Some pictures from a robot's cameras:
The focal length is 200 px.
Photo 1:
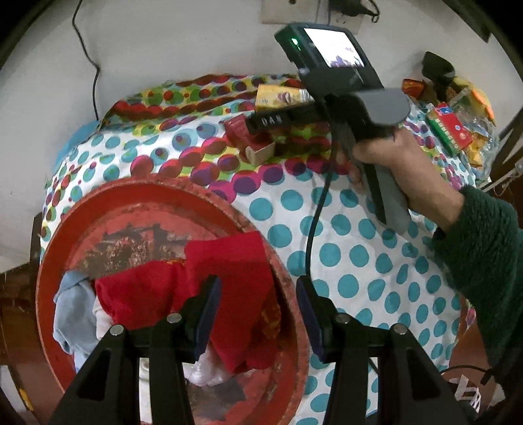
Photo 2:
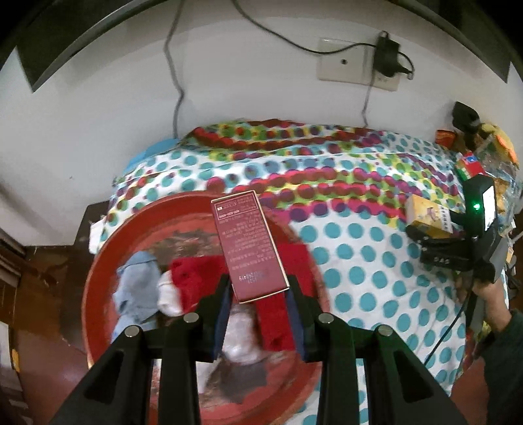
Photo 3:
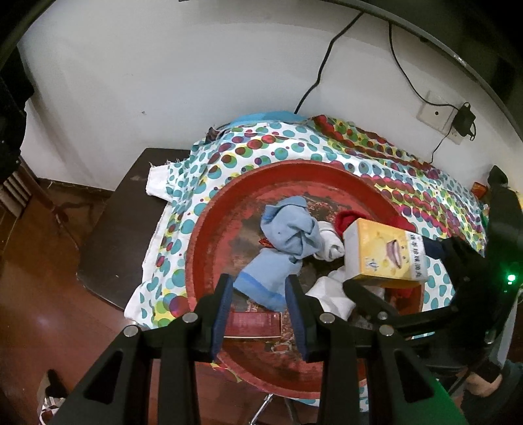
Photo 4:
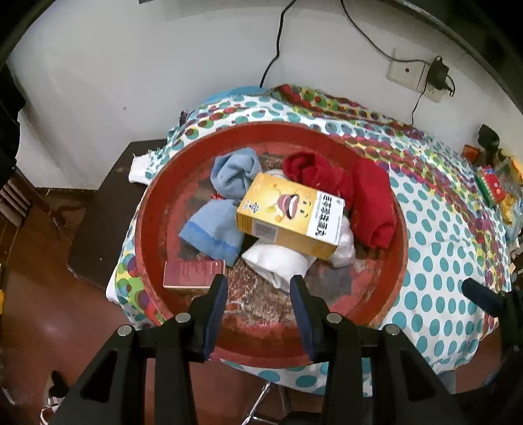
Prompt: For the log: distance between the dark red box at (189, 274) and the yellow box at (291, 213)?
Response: 112 millimeters

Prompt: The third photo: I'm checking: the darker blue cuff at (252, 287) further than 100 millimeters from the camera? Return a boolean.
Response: true

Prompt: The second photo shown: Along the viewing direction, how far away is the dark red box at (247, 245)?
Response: 109 millimeters

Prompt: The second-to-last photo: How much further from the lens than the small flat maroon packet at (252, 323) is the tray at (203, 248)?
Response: 57 millimeters

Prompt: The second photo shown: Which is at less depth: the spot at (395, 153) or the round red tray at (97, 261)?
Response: the round red tray at (97, 261)

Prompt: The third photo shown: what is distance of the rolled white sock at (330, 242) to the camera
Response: 216 millimeters

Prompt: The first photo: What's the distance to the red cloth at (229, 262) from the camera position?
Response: 132 millimeters

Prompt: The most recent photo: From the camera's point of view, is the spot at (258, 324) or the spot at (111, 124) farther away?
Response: the spot at (111, 124)

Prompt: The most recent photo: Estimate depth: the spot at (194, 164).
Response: 286 millimeters

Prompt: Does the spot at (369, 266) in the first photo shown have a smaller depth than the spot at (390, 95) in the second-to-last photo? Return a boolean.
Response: true

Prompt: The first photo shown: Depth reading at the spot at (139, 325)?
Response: 107 millimeters

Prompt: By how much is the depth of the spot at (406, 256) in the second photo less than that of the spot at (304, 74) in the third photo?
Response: 99 millimeters

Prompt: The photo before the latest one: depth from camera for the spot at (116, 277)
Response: 372 millimeters

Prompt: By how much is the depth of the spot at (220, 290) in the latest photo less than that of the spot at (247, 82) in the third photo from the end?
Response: 191 millimeters

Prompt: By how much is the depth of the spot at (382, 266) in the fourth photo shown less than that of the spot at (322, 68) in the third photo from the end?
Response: 47 millimeters

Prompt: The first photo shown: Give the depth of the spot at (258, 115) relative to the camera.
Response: 170 millimeters

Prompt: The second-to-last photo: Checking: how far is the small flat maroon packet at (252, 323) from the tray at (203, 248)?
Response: 112 millimeters

